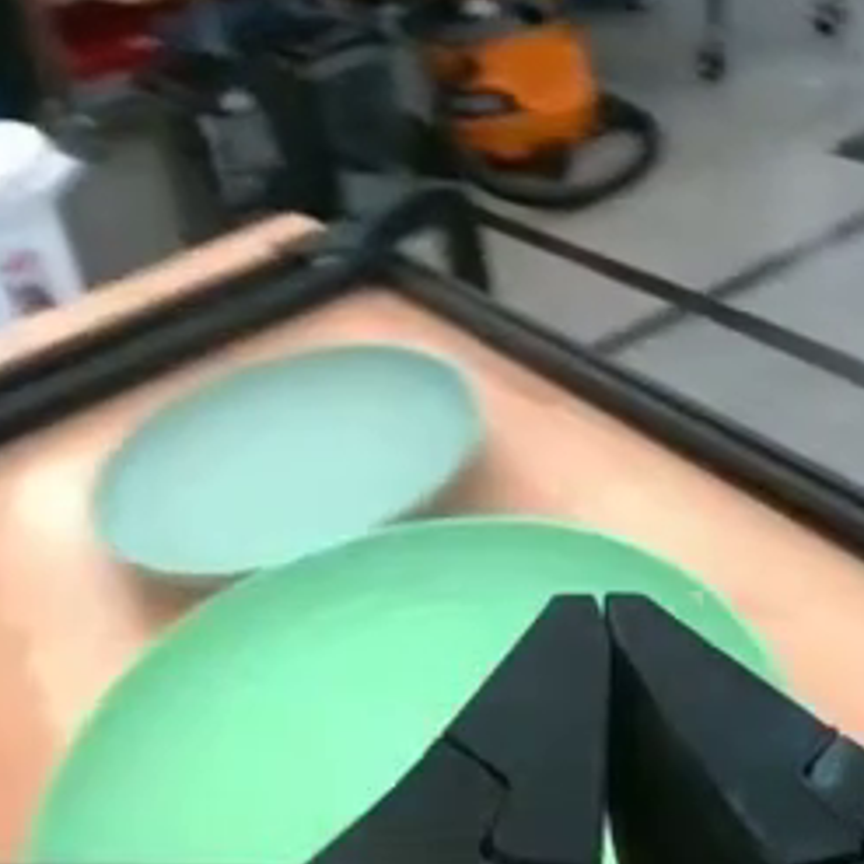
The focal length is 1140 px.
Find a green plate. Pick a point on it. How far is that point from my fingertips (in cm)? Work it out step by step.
Where the fingertips would meet: pixel (590, 637), depth ~ 10.9 cm
Green plate: pixel (288, 697), depth ~ 42.6 cm
Ahead = object depth - fingertip depth = 42.6 - 10.9 = 31.7 cm
Right of the fingertips ~ -8.3 cm
Down from the fingertips ~ 7.7 cm
Distance = sqrt(ahead**2 + right**2 + down**2) = sqrt(31.7**2 + (-8.3)**2 + 7.7**2) = 33.7 cm
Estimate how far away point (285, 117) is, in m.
2.875
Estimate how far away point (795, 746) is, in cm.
7.3
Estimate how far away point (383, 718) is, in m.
0.412
